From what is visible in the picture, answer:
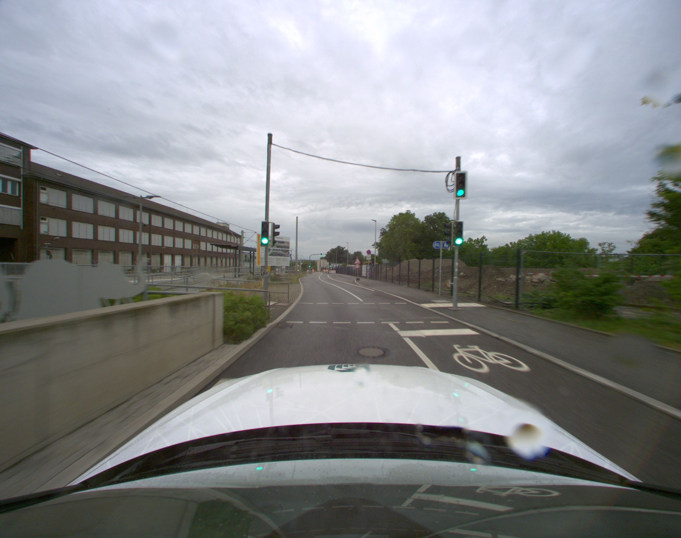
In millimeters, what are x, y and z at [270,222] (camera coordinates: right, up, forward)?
(-2778, 1660, 9449)

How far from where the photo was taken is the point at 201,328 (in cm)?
418

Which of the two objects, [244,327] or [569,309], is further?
[569,309]

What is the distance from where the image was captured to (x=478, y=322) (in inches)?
262

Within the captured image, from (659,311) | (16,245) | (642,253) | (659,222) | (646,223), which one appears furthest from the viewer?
(16,245)

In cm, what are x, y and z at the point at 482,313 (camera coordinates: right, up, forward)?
(432, -144, 803)

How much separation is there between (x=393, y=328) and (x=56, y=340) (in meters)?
5.69

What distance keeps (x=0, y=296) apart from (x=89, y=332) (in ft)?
14.8

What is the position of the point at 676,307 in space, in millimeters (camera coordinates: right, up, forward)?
(7259, -871, 5585)

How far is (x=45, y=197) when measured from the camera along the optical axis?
37.1 m

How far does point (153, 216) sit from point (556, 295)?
236ft

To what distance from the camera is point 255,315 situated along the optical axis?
6094 millimetres

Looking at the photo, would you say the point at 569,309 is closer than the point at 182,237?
Yes

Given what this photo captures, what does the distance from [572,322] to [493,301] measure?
165 inches

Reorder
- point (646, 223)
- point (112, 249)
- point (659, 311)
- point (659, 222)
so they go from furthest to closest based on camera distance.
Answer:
point (112, 249), point (646, 223), point (659, 222), point (659, 311)

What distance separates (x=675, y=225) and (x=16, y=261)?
6268 centimetres

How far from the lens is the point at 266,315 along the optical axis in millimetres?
6637

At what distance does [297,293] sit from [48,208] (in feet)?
155

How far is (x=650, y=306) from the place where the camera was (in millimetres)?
6528

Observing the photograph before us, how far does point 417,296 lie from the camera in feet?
42.2

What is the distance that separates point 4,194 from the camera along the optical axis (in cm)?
3326

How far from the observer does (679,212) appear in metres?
8.74

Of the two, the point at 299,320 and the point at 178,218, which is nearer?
the point at 299,320
